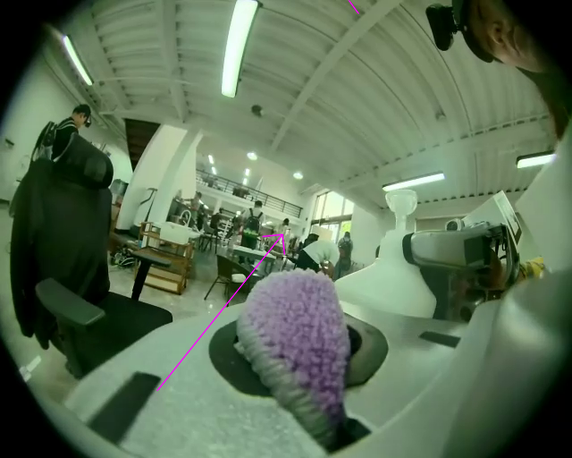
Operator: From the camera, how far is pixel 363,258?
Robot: 4.4 meters
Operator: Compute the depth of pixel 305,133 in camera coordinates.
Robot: 2.1 meters
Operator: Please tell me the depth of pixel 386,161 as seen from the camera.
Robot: 2.1 meters
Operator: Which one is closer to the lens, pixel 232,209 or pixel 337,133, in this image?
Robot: pixel 337,133
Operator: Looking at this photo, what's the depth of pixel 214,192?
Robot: 5.1 meters
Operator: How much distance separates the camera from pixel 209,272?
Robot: 2.1 meters
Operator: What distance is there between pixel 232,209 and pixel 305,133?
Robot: 4.3 meters
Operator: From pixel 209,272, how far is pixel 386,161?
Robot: 3.9 meters
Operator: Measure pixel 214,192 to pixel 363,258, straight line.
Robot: 6.3 meters
